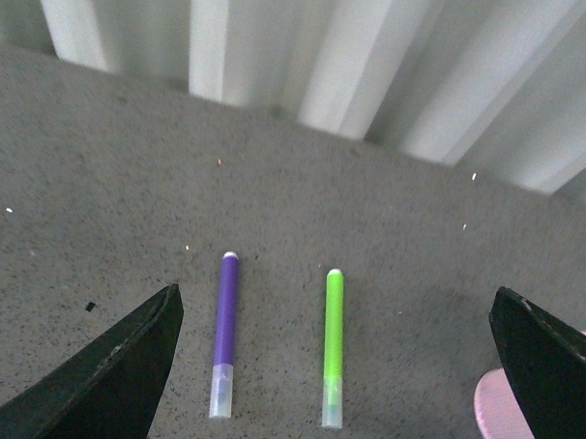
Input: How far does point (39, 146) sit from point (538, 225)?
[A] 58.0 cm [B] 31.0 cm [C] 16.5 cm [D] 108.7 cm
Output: A
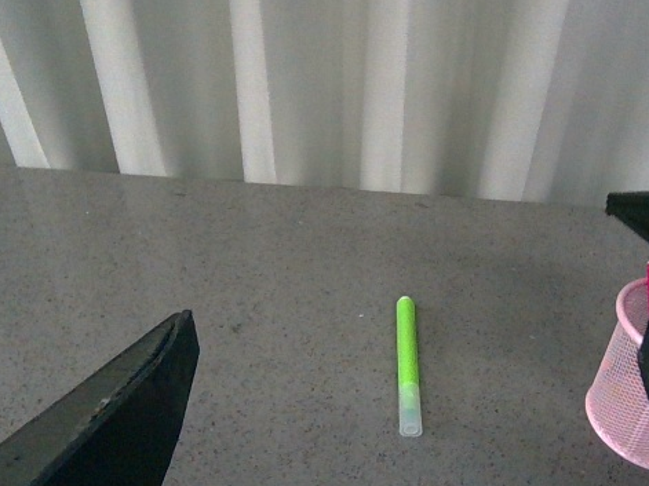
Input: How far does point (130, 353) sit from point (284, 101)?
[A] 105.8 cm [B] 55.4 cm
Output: B
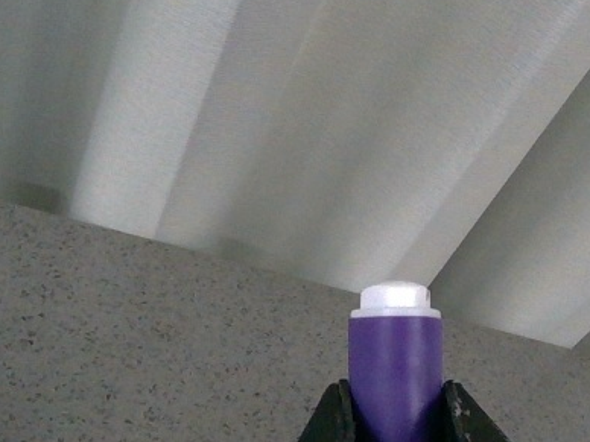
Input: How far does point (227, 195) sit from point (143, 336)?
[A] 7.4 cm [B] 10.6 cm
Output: B
